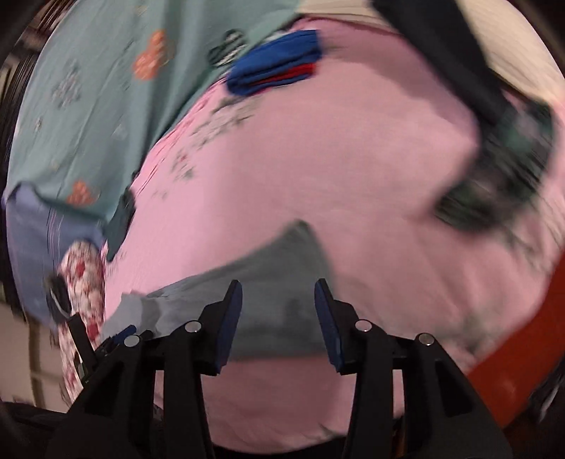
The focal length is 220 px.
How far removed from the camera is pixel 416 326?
12.0 cm

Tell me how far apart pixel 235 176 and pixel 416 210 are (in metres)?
0.258

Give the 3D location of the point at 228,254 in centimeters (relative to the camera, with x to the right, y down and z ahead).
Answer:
(-6.4, 2.9, 26.9)

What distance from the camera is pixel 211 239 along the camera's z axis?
0.302m

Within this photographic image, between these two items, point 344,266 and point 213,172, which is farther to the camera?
point 213,172

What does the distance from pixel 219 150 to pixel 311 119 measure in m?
0.196

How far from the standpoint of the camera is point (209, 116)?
491 mm

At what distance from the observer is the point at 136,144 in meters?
0.577

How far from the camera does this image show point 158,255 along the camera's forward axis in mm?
403

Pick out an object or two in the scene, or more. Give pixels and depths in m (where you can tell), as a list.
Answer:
- floral pillow (82, 282)
- pants (278, 257): 0.216 m

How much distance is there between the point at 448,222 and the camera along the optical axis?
0.429 feet

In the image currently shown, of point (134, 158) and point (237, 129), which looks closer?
point (237, 129)

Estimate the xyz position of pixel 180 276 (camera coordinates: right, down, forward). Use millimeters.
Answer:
(-159, 73, 321)

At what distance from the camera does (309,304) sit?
17.5cm

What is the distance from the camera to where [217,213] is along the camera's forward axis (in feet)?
1.036

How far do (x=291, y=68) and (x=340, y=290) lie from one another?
17.27 inches

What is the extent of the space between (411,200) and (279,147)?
19.6cm

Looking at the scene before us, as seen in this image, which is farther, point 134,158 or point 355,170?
point 134,158
